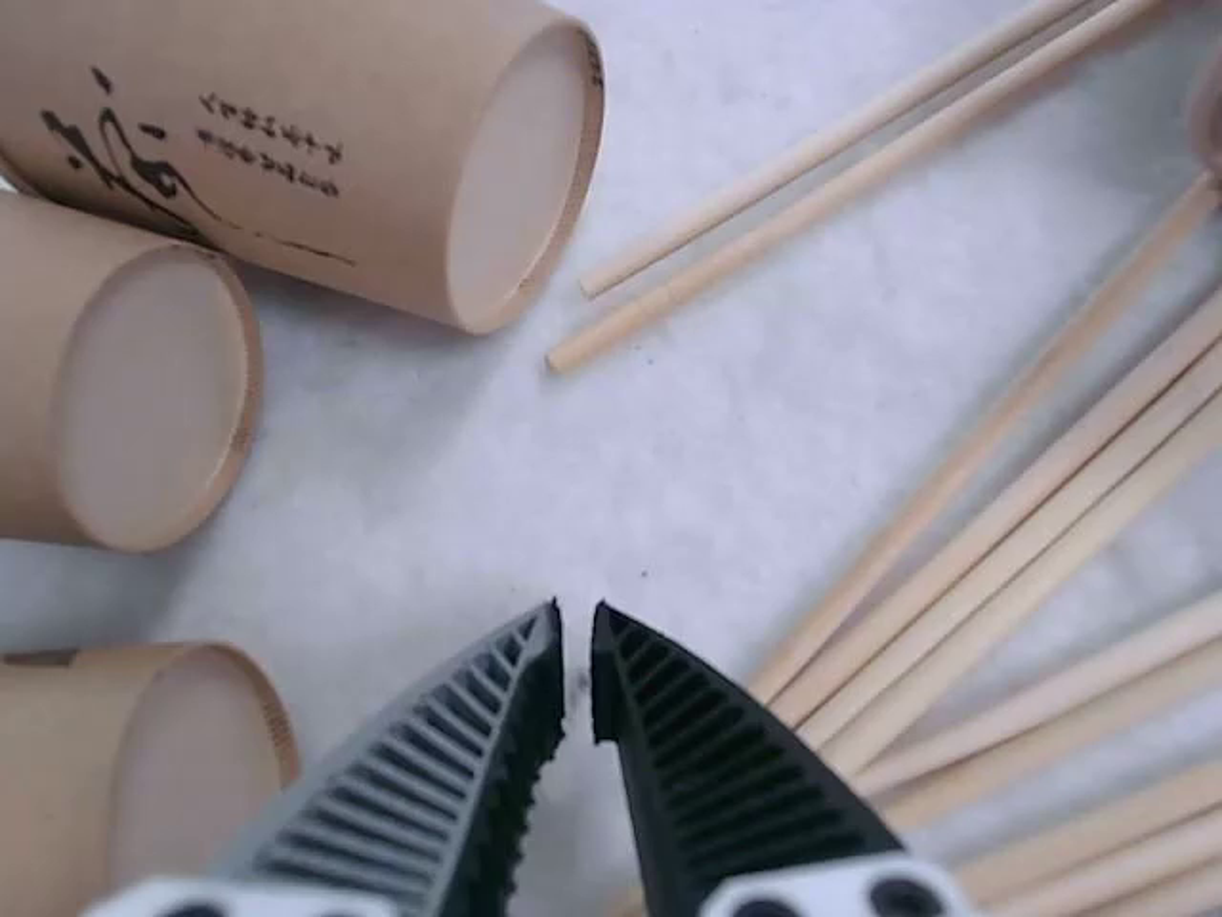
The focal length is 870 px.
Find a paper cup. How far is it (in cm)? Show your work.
Location: (128, 333)
Endpoints: (130, 228), (130, 549)
Size in pixels = 549 - 228 = 321 px
Physical size ≈ 5.1 cm
Depth = focal length × physical size / size in pixels = 870 × 5.1 / 321 = 13.8 cm
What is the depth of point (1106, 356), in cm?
14.3
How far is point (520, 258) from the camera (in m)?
0.15
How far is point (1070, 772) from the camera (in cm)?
13.1
